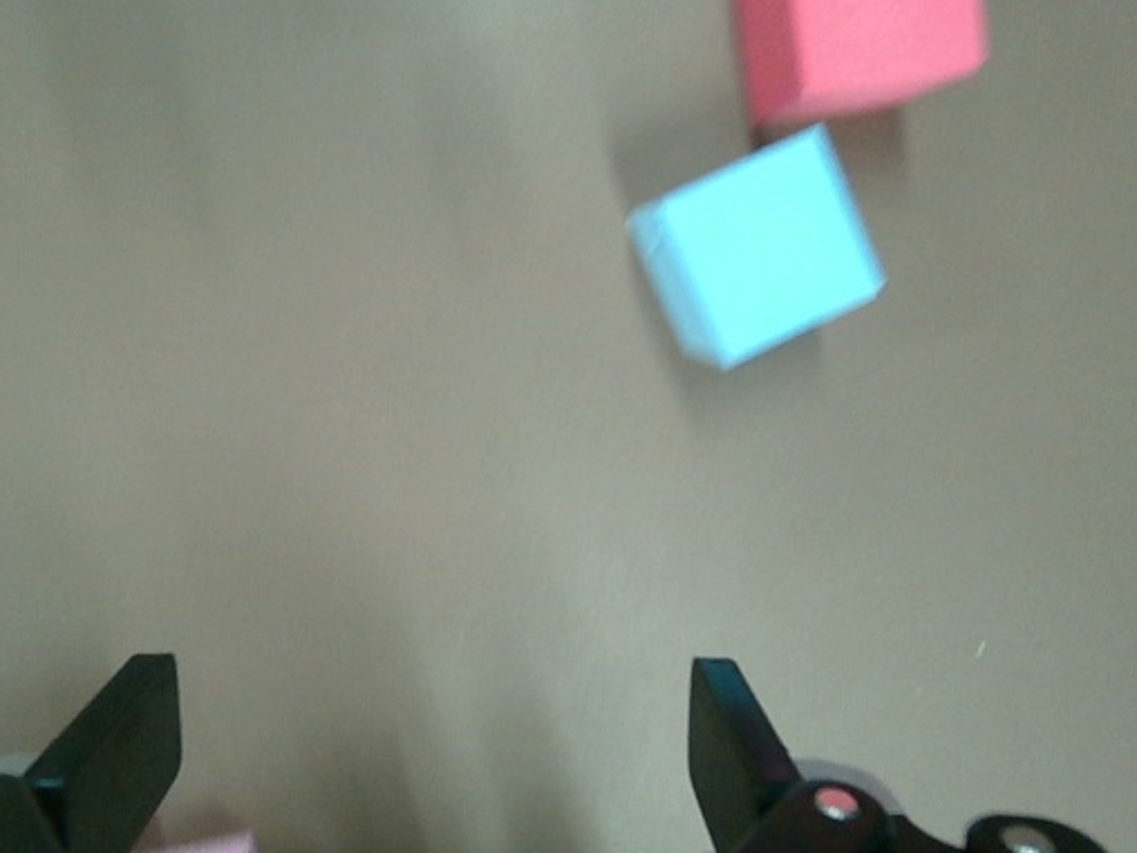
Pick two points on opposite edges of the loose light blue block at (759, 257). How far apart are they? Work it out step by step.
Real span ≈ 6.4 cm
Endpoints: (719, 169), (797, 337)
Apparent span = sqrt((797 - 719)^2 + (337 - 169)^2) = 185 px
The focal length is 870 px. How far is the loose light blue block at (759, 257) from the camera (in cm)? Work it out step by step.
Distance from the camera = focal length * real span / apparent span = 870 * 6.4 / 185 = 30.1 cm
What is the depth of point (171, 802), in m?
0.381
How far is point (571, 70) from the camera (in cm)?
34.6
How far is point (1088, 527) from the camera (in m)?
0.370
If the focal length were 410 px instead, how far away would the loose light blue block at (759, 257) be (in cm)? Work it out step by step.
Distance from the camera = focal length * real span / apparent span = 410 * 6.4 / 185 = 14.2 cm
